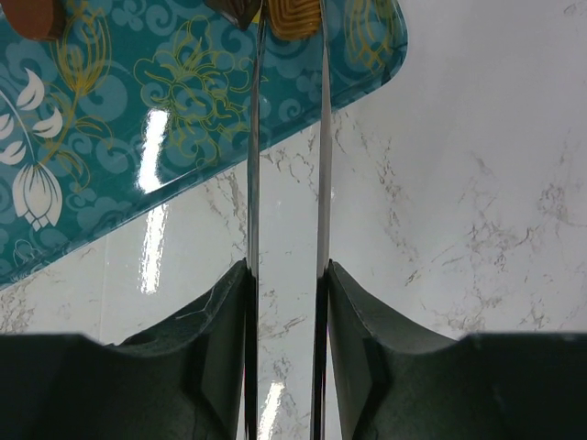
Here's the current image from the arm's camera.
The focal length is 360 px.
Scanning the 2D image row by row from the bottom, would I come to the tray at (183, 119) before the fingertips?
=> no
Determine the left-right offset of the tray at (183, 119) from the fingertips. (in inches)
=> 2.4 in left
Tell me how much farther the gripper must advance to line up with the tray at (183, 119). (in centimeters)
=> 9.9 cm
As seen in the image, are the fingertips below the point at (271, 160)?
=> yes
